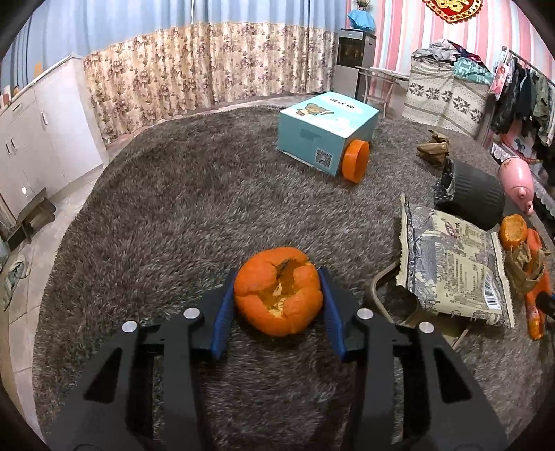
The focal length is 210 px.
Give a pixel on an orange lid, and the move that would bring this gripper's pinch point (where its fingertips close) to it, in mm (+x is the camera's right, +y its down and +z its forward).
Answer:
[355, 161], offset (66, -85, 37)

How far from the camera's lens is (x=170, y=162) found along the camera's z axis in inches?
7.75

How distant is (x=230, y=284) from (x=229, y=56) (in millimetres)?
2306

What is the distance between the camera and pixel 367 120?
190 millimetres

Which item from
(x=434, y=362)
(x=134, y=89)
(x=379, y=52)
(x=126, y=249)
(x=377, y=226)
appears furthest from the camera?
(x=379, y=52)

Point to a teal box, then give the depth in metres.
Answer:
(326, 132), 0.169 metres

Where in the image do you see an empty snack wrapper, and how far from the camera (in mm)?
(451,271), 102 mm

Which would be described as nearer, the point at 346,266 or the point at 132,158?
the point at 346,266

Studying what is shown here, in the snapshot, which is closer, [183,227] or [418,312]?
[418,312]

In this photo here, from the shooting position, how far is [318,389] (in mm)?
76

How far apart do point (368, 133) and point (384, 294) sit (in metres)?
0.180

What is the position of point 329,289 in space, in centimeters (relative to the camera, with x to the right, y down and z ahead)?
(2.4, 3.2, 9.3)

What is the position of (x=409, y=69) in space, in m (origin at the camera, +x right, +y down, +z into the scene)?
(1.514, -1.728, 1.635)

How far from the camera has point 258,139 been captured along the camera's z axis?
230 millimetres

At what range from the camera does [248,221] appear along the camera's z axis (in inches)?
5.92

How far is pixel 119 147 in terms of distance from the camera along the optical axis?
140.1 cm

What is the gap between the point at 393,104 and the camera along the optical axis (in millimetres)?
1957

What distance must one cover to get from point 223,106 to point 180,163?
84.91 inches

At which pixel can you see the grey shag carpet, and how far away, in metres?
[194, 215], 0.151 metres

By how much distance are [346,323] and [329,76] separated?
9.942 feet

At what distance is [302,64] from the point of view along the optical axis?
2.065 meters
